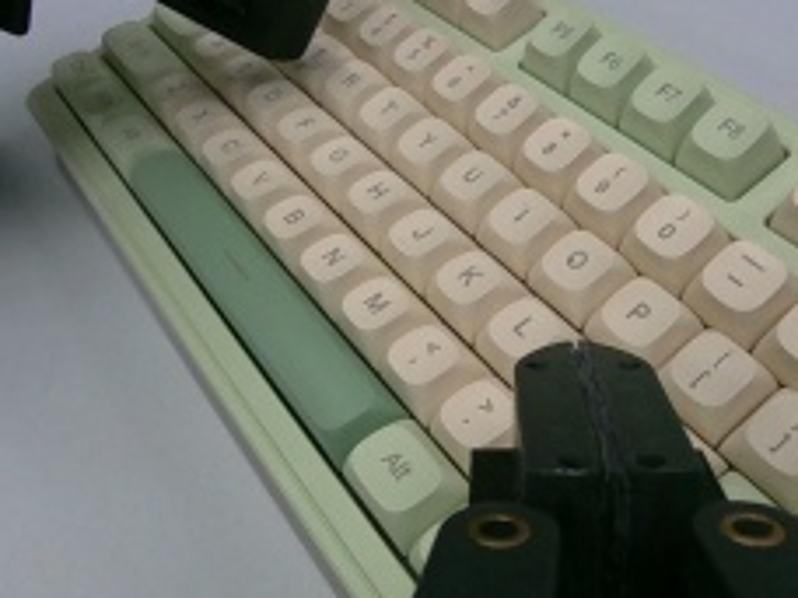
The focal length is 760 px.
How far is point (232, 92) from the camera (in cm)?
22.1
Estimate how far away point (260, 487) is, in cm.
17.8
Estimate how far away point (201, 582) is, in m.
0.167
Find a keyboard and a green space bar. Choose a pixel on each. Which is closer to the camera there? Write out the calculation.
Keyboard: at (463, 190), depth ~ 18.0 cm
Green space bar: at (334, 389), depth ~ 15.7 cm
Comparison: 15.7 < 18.0
Closer to the camera: green space bar
